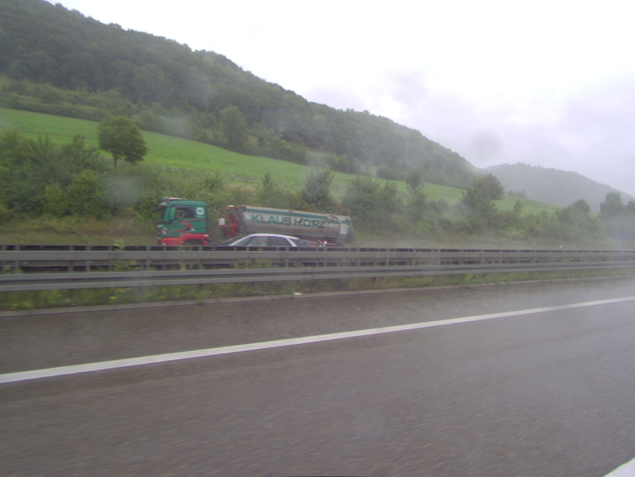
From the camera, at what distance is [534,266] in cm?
1620

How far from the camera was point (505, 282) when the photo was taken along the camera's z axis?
48.6 feet

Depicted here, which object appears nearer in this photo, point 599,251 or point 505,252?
point 505,252

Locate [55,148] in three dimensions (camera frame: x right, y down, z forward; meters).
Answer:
(-19.81, -6.53, 30.25)

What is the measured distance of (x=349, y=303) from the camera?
37.1 ft

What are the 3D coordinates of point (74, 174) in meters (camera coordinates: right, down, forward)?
(-17.98, -4.55, 29.59)

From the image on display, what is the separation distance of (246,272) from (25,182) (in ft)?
84.9

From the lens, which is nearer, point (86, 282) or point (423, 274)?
point (86, 282)

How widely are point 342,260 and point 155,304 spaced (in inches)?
254

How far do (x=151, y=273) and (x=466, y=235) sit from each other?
45.9 meters

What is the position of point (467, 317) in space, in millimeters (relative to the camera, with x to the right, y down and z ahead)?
(3000, 1506, 7680)

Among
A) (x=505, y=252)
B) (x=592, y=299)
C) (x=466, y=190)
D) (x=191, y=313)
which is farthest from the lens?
(x=466, y=190)

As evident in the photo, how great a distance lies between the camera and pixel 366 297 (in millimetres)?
11657

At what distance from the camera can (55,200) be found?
1124 inches

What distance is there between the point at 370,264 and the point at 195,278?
16.8ft

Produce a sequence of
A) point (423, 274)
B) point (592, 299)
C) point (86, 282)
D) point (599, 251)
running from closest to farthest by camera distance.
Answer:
point (86, 282) → point (592, 299) → point (423, 274) → point (599, 251)

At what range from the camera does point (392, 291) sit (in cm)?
1219

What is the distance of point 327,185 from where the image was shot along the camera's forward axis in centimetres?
4001

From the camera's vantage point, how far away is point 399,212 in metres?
42.2

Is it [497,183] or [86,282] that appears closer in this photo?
[86,282]

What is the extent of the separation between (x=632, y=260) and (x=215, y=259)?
22.2 meters

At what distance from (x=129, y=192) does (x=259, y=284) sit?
25728 millimetres

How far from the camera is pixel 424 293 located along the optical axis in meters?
12.9
